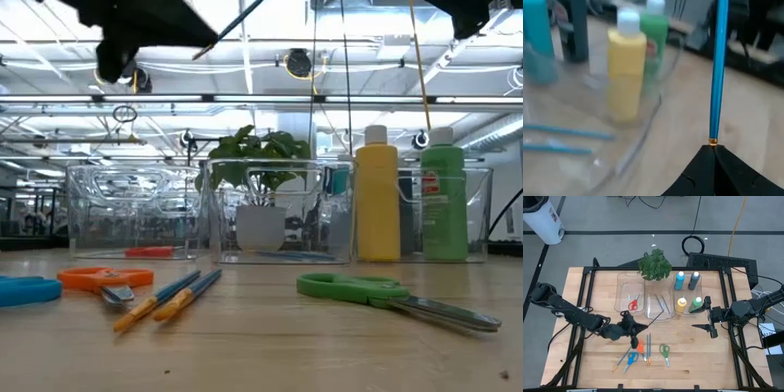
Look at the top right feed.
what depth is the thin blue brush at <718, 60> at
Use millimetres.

It's about 111 millimetres away.

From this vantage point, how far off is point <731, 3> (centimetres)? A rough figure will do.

I'd estimate 51 centimetres.

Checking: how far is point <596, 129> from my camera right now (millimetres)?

The camera is 367 millimetres from point <596, 129>.

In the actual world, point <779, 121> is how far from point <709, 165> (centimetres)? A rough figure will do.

roughly 43 centimetres

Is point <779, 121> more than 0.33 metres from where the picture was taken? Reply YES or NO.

YES

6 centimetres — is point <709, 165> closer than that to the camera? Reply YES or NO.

NO

